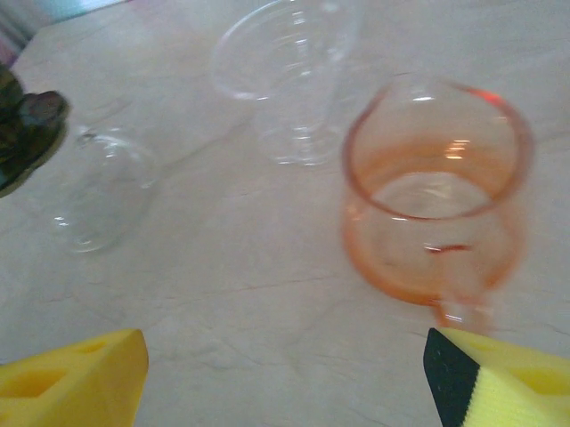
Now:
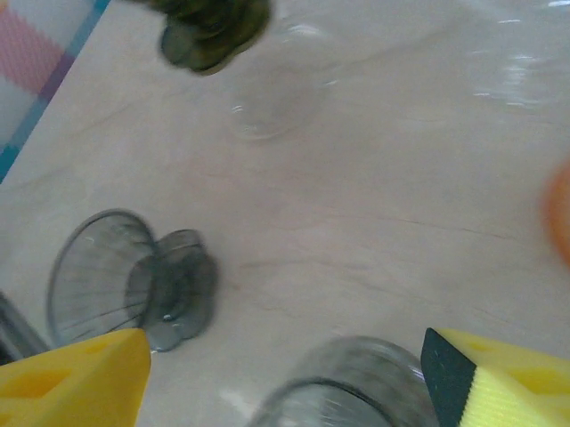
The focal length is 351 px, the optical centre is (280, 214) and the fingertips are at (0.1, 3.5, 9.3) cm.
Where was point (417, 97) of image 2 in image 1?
[232, 177]
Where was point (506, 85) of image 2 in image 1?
[299, 151]
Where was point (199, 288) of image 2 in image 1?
out of view
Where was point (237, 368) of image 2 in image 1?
out of view
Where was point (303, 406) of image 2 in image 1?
out of view
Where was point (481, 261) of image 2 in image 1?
[312, 307]
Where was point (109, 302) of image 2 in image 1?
out of view
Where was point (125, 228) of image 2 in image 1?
out of view
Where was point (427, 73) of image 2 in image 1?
[237, 156]
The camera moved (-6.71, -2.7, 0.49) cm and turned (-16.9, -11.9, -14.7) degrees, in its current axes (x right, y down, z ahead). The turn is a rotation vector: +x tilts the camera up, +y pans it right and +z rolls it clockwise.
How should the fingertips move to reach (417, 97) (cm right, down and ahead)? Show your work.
Match in image 1: (232, 177)
Lens distortion: small
With the camera's turn undone = (232, 177) rotated by (16.9, 11.9, 14.7) degrees = (330, 64)
Parallax in x = 330 - 417 = -87 px
Pixels from centre = 330 - 280 = 50 px
Depth = (focal length * move right - pixels from centre * move ahead) / parallax = (351 * (-6.71) - 50 * 0.49) / (-87) = (-2355.21 - 24.5) / (-87) = -2379.71 / (-87) = 27.4 cm
Right of the camera: about 10.7 cm
Down from the camera: about -9.3 cm
From the fingertips = (right, down, depth) - fingertips = (10.7, -9.3, 27.4) - (0.1, 3.5, 9.3) = (10.6, -12.8, 18.1) cm
Between the fingers? no
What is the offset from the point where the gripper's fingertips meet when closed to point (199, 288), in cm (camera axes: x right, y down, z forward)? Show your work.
Match in image 1: out of view, so can't triangulate
Depth by eye: about 29.2 cm
Right of the camera = (x - centre x) * depth / focal length = (199 - 280) * 29.2 / 351 = -6.7 cm
Down from the camera = (y - centre y) * depth / focal length = (288 - 214) * 29.2 / 351 = 6.2 cm
From the fingertips = (right, down, depth) - fingertips = (-6.7, 6.2, 29.2) - (0.1, 3.5, 9.3) = (-6.8, 2.7, 19.9) cm
Between the fingers? no
